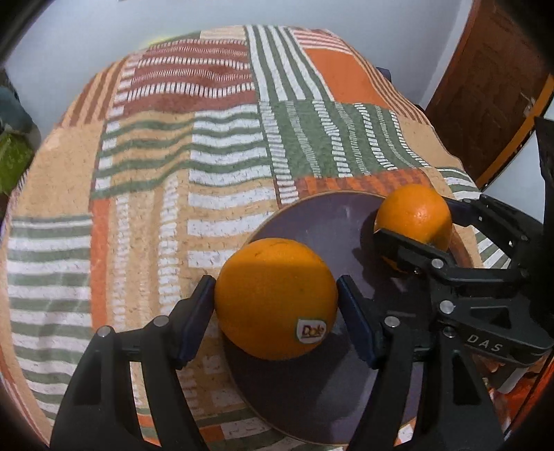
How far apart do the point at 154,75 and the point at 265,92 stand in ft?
0.511

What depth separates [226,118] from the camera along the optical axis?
0.213 metres

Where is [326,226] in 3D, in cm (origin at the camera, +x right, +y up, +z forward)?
(3.5, -0.2, 15.3)

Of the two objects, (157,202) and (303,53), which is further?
(303,53)

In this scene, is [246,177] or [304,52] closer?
[246,177]

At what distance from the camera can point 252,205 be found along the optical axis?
17.0 cm

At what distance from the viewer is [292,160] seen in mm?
200

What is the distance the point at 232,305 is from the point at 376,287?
10.8 centimetres

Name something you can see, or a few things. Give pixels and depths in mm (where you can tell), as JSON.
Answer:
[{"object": "brown door", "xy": [485, 90]}, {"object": "dark round plate", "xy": [322, 222], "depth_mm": 154}, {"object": "Dole sticker", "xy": [311, 331], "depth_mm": 87}]

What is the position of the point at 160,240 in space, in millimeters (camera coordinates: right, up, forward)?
(-86, -12, 139)

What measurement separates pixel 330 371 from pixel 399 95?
0.489m

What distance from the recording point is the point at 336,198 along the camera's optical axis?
0.531 feet

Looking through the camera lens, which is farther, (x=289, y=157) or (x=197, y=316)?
(x=289, y=157)

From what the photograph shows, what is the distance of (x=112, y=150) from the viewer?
16.9 cm

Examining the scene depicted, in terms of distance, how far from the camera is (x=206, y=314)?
9.1 centimetres

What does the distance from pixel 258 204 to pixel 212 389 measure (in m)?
0.141

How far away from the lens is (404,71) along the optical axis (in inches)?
44.74

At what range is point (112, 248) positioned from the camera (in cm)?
14.6
